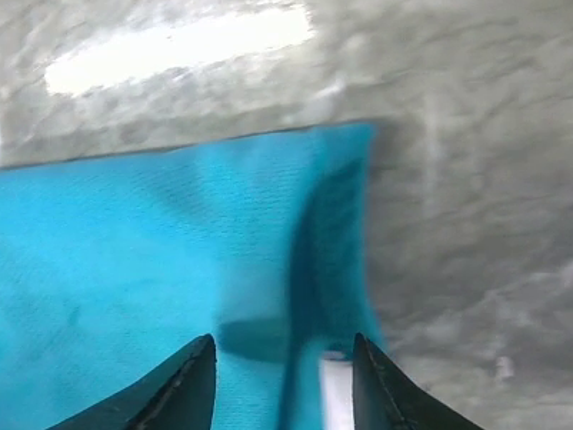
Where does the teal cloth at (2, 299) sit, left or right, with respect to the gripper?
Left.
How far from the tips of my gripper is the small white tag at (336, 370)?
1.6cm.
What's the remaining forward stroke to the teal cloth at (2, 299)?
2.3cm.
